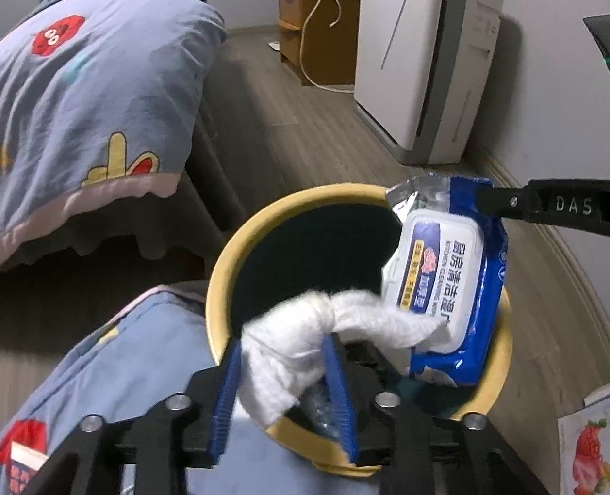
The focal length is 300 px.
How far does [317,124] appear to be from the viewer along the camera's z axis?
0.935m

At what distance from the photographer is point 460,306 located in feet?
0.562

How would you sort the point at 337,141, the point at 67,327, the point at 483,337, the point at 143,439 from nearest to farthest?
the point at 143,439
the point at 483,337
the point at 67,327
the point at 337,141

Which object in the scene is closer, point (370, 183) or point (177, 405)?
point (177, 405)

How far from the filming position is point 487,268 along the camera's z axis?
172 mm

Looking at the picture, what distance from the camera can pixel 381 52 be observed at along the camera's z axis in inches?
27.96

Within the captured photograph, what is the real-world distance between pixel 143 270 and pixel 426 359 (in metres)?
0.552

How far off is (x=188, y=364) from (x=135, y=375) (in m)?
0.048

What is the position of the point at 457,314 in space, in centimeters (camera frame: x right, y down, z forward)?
(9.8, 4.1, 17.1)

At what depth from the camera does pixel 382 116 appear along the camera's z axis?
83.2 centimetres

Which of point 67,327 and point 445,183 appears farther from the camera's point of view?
point 67,327

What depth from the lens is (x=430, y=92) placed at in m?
0.624

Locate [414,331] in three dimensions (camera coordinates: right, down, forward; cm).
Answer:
(5.4, 4.0, 13.4)

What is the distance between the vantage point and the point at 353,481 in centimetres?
15.9

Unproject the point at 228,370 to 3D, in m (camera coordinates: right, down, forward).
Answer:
(-0.025, 0.041, 0.091)

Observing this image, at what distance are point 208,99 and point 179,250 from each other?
0.836 metres

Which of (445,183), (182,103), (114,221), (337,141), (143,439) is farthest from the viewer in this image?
(337,141)

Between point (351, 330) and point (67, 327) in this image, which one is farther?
point (67, 327)

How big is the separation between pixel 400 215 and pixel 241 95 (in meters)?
1.128

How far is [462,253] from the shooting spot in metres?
0.180

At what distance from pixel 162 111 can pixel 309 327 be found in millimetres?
206

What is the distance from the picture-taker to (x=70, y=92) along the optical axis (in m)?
0.187

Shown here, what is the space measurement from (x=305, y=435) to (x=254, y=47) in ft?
7.284
